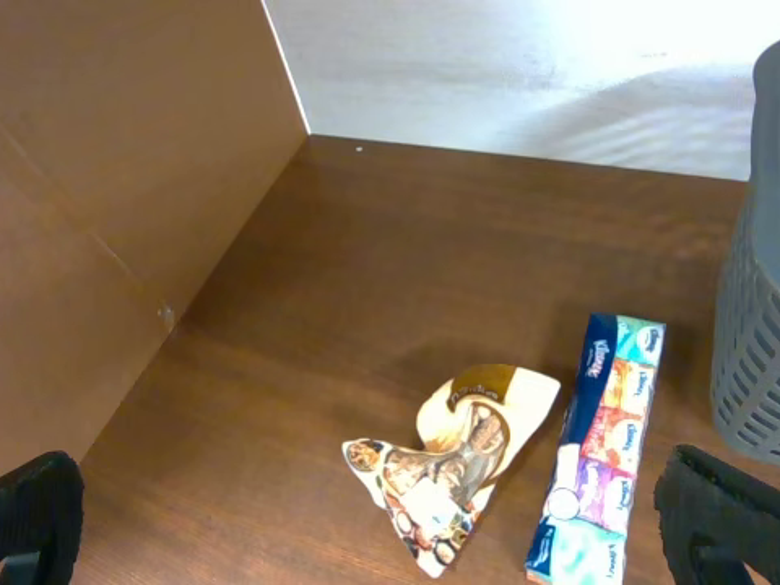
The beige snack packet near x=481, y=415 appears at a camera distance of 521 mm.
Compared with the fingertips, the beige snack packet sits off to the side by 86 mm right.
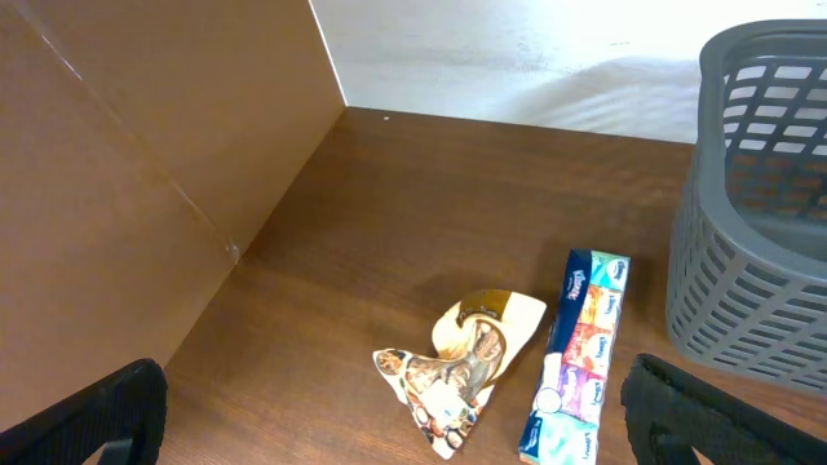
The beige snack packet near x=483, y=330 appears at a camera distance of 521 mm.
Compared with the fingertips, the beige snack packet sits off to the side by 86 mm right.
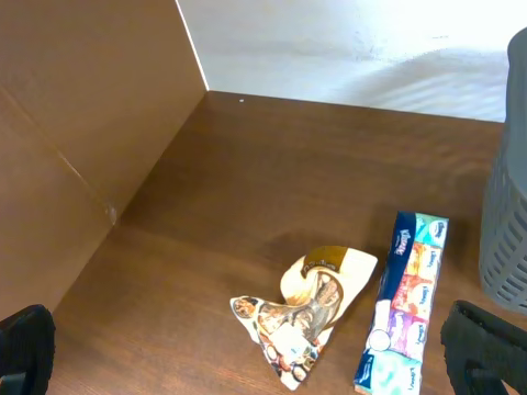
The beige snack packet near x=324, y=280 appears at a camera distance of 521 mm.
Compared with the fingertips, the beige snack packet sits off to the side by 86 mm right.
